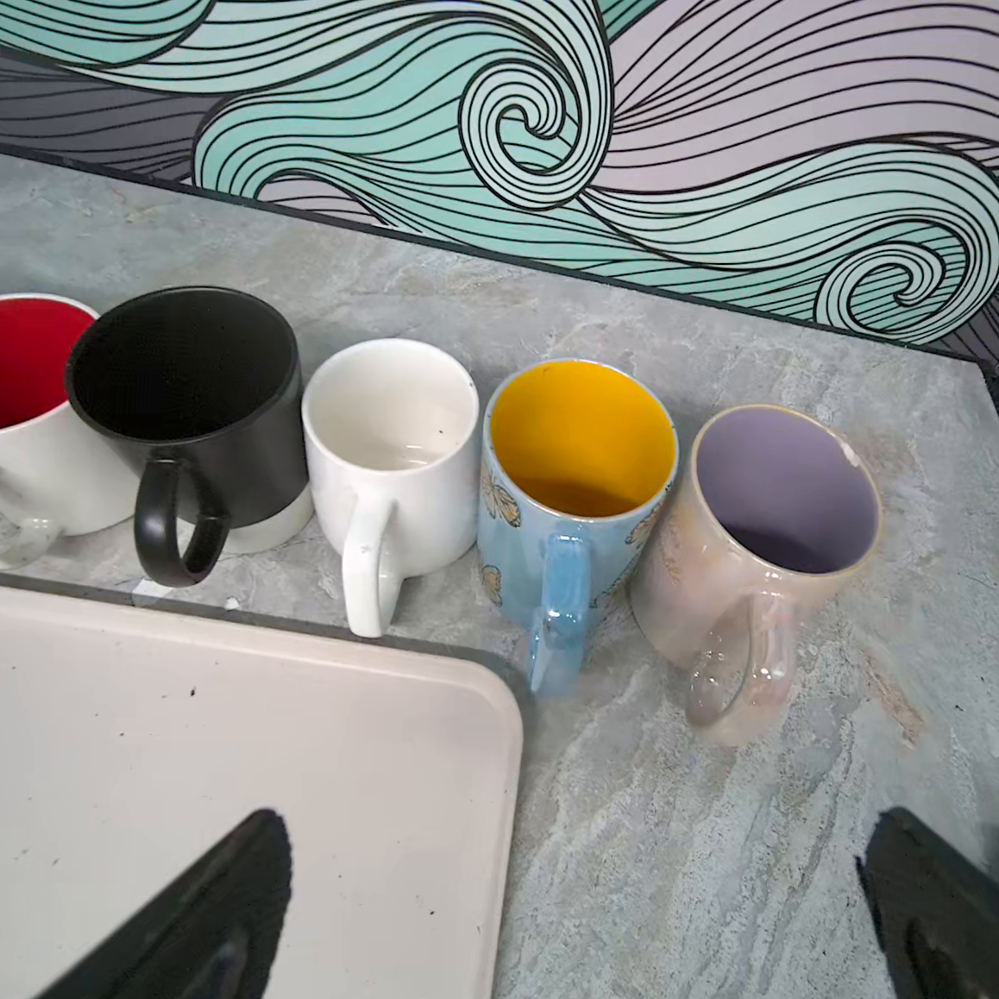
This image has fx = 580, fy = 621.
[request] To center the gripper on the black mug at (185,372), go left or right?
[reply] left
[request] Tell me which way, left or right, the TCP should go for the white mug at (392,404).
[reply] left
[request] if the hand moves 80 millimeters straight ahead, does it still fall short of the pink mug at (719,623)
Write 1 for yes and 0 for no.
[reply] 1
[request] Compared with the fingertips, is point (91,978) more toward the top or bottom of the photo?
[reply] bottom
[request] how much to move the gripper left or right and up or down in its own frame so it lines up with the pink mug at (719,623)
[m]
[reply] right: 0.068 meters, down: 0.072 meters
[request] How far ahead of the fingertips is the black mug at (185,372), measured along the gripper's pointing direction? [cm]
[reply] 23.0 centimeters
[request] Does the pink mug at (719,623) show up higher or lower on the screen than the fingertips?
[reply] higher
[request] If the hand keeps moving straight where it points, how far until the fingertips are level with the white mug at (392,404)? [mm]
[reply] 258 millimeters
